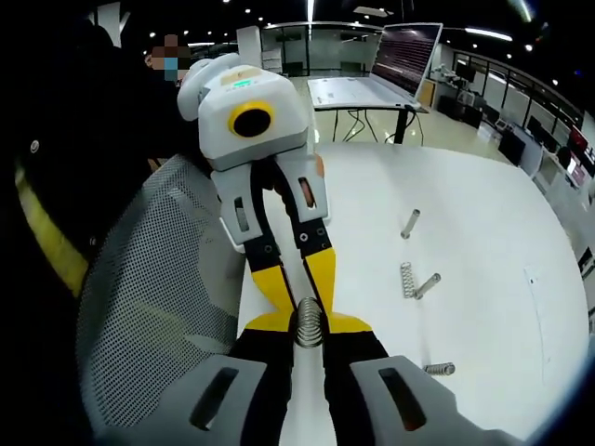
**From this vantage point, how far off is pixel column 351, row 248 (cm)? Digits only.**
29.4

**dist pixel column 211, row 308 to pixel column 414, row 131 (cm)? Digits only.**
312.9

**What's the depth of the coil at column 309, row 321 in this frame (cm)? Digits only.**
10.8

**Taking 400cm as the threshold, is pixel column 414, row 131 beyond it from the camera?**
no

